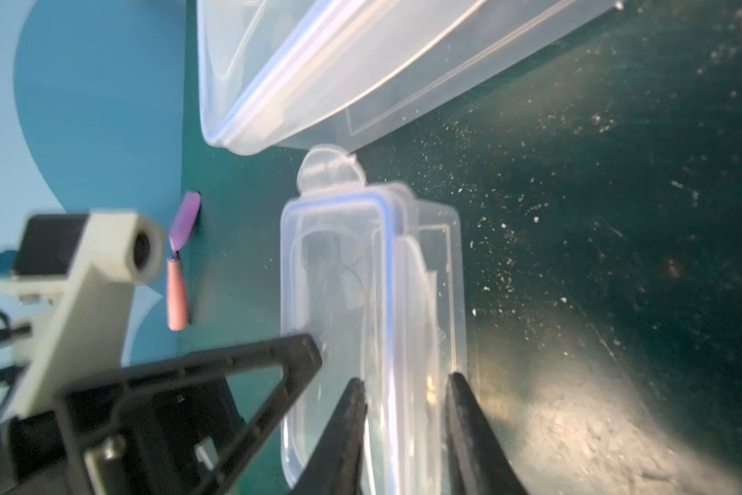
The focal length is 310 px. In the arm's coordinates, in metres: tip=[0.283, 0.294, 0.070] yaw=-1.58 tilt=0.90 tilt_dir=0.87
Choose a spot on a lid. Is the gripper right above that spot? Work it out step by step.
Lid: pixel (387, 299)
Spot straight below the gripper: (416, 397)
Error right in the image ≈ -0.009 m
Error up in the image ≈ 0.027 m
Image right, in the arm's axes = (cos(yaw), sin(yaw)) = (cos(-1.58), sin(-1.58)) = (-0.009, -1.000)
Image up, in the arm's axes = (-sin(yaw), cos(yaw)) = (1.000, -0.009)
Move = error right · image right + error up · image up = -0.009 · (-0.009, -1.000) + 0.027 · (1.000, -0.009) = (0.027, 0.009) m
Target = tip + move = (0.283, 0.294) + (0.027, 0.009) = (0.310, 0.303) m
Length of the move = √(0.027² + 0.009²) = 0.028 m
Lined up (within 0.02 m)? 0.028 ≥ 0.02, so no
